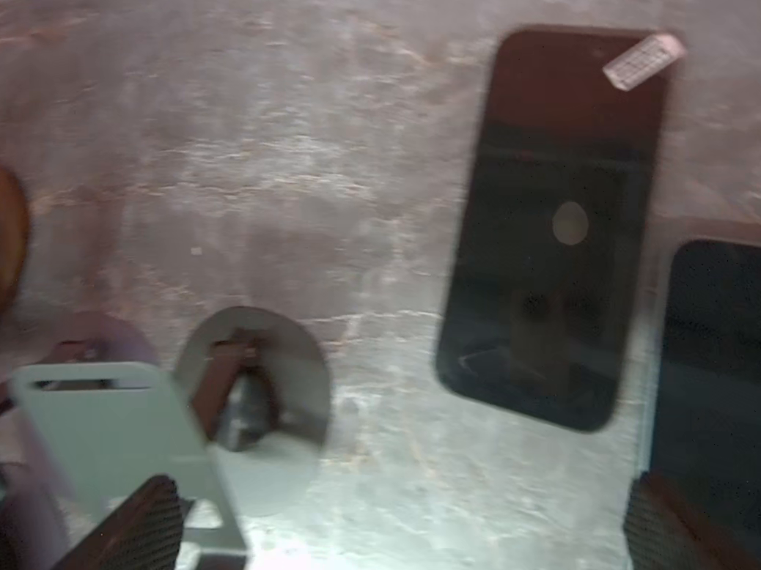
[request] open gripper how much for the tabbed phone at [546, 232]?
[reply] 2.8 inches
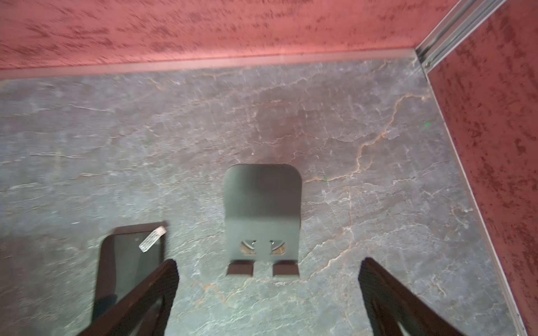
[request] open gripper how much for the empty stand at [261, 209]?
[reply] 2.7 inches
